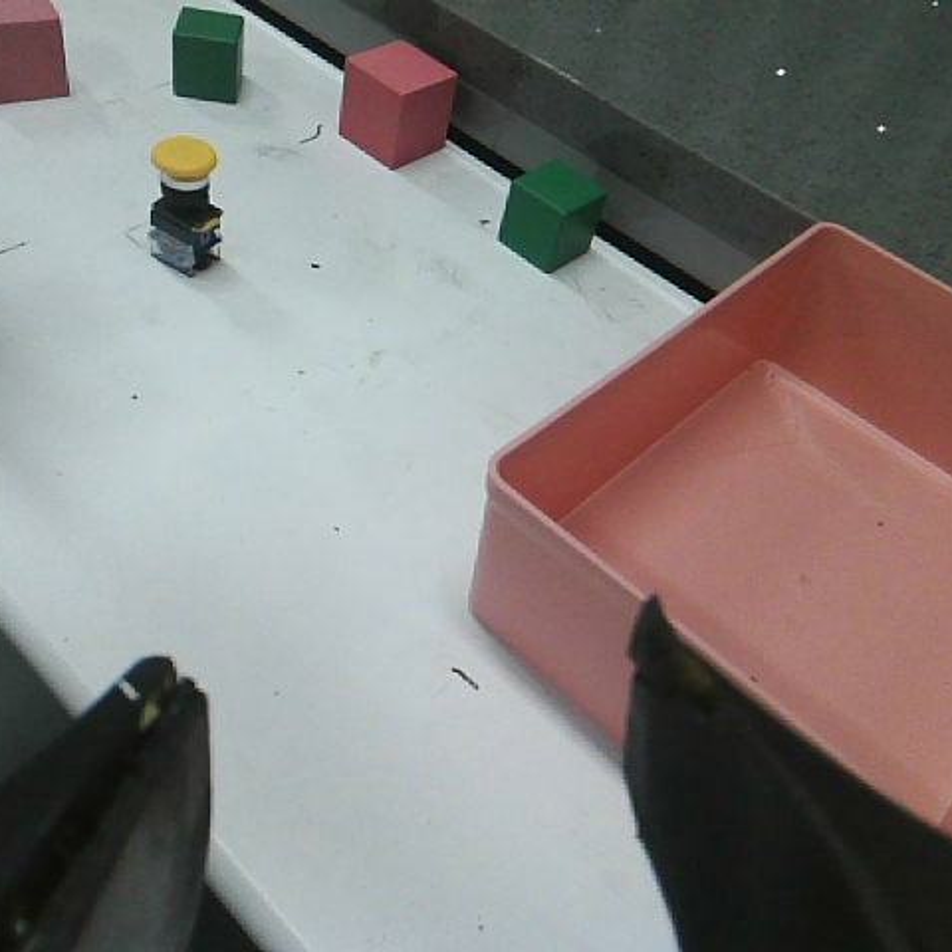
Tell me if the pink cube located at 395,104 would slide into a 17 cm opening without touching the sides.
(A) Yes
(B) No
A
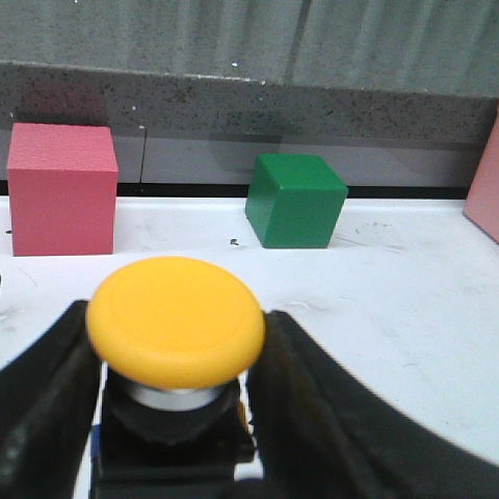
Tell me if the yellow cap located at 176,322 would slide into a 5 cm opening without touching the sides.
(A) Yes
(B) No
A
